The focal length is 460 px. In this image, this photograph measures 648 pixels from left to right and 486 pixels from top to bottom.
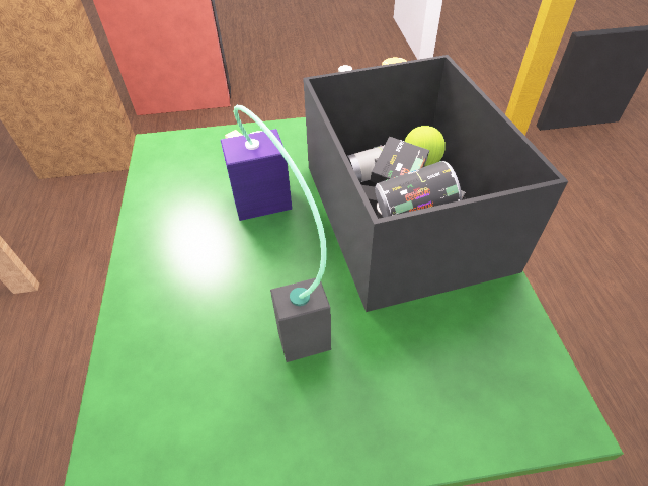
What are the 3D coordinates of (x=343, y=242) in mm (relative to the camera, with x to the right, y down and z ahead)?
(36, -1, 838)

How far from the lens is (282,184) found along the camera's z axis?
892 millimetres

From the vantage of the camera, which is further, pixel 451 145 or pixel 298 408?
pixel 451 145

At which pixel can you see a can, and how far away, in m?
(418,189), 0.647 m

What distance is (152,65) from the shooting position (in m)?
2.475

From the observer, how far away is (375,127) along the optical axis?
0.994 meters

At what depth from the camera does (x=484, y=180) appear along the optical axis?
873mm

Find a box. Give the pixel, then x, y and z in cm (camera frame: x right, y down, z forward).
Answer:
(398, 160), at (12.3, -13.7, 75.7)

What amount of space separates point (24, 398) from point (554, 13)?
8.013 feet

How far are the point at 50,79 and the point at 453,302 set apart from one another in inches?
78.21

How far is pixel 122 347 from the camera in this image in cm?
74.8

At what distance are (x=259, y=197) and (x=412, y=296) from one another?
35.1 centimetres

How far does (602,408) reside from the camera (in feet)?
4.959

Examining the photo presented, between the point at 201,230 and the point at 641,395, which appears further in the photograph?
the point at 641,395

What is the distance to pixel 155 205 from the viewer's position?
0.967 metres

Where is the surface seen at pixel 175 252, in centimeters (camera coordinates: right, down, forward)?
(-28.6, 1.9, 88.0)

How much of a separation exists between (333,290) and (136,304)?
1.144ft

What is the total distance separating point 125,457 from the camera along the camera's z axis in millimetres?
637
